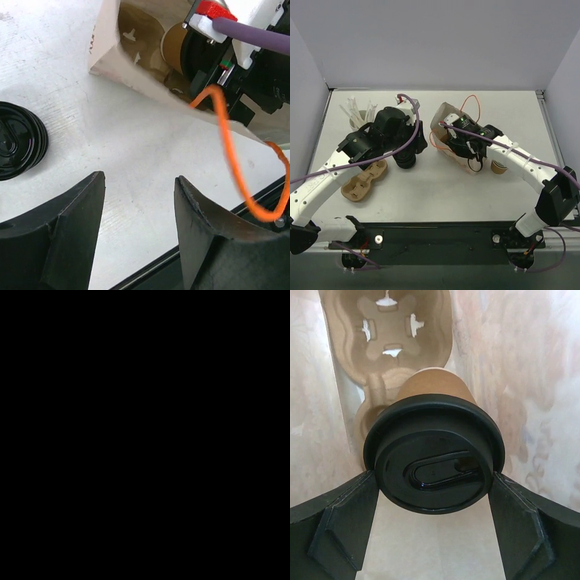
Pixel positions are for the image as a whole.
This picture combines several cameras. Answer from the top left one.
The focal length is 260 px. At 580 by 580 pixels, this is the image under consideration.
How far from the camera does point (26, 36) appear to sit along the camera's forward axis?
0.386 m

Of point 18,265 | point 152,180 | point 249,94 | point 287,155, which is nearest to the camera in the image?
point 18,265

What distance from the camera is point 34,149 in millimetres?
306

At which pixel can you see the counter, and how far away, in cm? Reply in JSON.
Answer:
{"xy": [36, 54], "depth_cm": 38.9}

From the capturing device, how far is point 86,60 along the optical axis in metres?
0.410

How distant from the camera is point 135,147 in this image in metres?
0.428

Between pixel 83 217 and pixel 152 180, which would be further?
pixel 152 180

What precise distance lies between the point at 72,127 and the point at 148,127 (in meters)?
0.122

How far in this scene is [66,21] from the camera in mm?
403

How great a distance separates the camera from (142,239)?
1.397ft

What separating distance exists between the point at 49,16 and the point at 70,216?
398mm

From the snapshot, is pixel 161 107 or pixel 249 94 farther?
pixel 161 107

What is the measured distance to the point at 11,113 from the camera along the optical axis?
0.305m

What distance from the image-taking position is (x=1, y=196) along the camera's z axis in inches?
14.48

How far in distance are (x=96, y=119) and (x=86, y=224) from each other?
1.029ft

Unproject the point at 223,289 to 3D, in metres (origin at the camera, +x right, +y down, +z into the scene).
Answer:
(0.019, 0.034, 0.060)

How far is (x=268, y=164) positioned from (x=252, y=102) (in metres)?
0.288

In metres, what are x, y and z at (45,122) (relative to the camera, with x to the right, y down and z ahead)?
(-0.149, -0.033, 0.388)
